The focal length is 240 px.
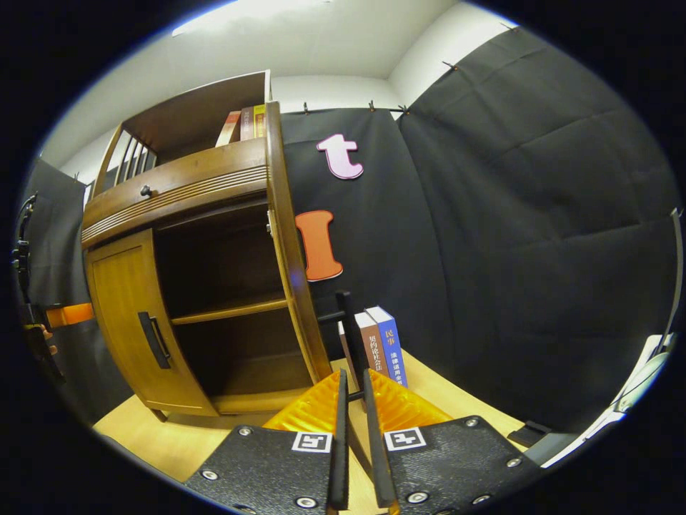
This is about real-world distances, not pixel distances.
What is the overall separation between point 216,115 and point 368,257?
952 mm

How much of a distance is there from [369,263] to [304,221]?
0.34 metres

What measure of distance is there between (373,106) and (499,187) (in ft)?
3.27

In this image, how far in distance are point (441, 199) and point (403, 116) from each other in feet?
2.22

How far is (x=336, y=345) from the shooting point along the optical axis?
862 millimetres

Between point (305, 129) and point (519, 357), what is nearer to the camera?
point (519, 357)

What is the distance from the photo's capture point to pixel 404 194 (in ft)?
3.30

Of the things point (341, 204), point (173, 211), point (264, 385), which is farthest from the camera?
point (341, 204)

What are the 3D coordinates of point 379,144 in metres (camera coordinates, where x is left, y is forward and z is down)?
(-0.185, 1.035, -0.658)

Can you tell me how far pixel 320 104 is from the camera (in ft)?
3.86

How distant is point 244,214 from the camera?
0.46 metres

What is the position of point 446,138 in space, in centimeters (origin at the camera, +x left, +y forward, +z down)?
(-46.3, 81.6, -60.7)

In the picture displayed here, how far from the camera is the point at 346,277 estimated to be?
93.6 centimetres

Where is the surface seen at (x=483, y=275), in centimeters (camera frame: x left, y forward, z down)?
(-53.2, 74.7, 7.5)

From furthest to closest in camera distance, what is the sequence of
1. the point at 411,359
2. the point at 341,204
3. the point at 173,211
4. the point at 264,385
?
the point at 341,204 → the point at 411,359 → the point at 264,385 → the point at 173,211

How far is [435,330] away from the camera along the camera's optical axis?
935mm

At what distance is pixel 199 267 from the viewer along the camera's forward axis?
2.299 ft

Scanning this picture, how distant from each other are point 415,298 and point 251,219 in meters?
0.76

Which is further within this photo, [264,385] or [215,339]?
[215,339]

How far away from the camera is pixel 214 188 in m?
0.38

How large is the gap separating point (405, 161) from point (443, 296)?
771mm

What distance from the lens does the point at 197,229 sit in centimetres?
48.3
